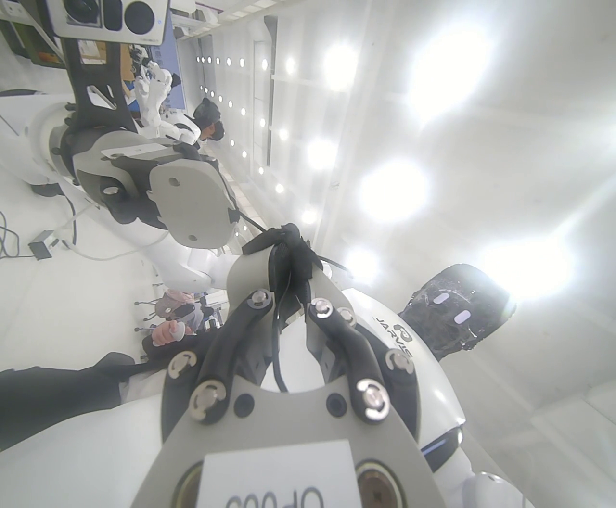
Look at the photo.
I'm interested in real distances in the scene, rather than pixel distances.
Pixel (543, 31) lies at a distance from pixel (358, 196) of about 2.85m.
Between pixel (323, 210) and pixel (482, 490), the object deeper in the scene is pixel (323, 210).
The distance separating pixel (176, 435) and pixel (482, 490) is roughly 0.42m.
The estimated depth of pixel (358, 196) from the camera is 4.40m.
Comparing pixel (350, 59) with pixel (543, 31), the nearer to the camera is pixel (543, 31).
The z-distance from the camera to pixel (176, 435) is 0.05m.
